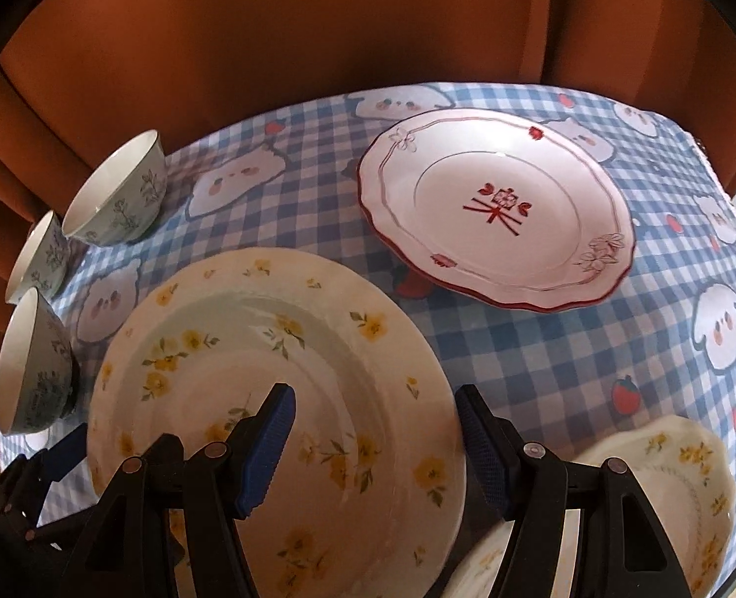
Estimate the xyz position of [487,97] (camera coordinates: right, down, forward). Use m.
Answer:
(0.128, -0.222, 0.259)

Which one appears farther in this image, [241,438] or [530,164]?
[530,164]

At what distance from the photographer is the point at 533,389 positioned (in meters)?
0.133

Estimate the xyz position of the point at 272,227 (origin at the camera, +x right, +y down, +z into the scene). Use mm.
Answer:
(-68, -52, 206)

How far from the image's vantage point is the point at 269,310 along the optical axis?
13.9cm

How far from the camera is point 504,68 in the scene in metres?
0.253

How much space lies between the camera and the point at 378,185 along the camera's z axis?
6.60 inches

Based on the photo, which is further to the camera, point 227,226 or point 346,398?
point 227,226

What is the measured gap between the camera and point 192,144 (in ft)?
0.973

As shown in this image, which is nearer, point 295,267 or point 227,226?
point 295,267

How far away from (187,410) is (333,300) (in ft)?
0.346

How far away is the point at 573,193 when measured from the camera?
172mm

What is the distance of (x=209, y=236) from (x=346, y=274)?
0.147m

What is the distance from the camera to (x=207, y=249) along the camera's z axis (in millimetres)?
207

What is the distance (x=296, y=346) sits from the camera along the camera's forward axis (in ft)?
0.455

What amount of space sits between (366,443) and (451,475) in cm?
3.9

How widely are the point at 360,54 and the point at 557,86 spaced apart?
0.824 feet
